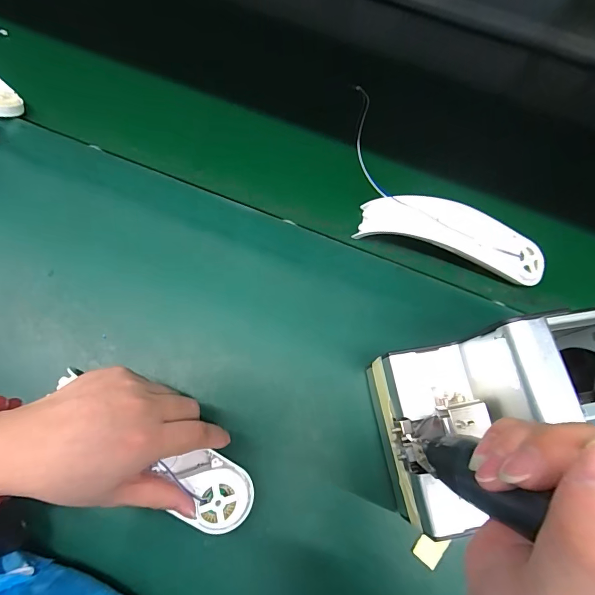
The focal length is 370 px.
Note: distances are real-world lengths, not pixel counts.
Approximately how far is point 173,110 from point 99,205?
0.521 feet

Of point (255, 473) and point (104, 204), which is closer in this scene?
point (255, 473)

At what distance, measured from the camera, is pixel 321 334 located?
1.201 feet

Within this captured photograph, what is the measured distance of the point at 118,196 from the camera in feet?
1.332

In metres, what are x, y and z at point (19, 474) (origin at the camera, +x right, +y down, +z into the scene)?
(-0.171, 0.109, 0.226)

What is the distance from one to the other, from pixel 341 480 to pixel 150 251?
0.975 feet

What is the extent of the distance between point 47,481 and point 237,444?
141 millimetres

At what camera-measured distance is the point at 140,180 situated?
406 mm

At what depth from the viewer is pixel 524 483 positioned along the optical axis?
0.131 meters

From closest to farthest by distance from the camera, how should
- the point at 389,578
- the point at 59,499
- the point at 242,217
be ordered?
the point at 59,499, the point at 389,578, the point at 242,217

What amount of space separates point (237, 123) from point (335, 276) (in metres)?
0.240

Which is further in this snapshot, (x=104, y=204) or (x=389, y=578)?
(x=104, y=204)

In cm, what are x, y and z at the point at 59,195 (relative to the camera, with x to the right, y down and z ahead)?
(-26.2, -11.2, 40.4)

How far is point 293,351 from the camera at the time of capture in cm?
36.1

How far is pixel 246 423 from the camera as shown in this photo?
331 millimetres

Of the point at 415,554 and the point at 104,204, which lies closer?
the point at 415,554

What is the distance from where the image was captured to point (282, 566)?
304mm

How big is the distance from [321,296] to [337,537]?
214 mm

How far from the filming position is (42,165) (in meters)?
0.411

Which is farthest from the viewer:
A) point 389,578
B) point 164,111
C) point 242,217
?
point 164,111

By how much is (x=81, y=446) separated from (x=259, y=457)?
5.64 inches

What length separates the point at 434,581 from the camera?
297mm

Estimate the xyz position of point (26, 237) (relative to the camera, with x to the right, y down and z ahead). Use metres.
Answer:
(-0.288, -0.064, 0.390)
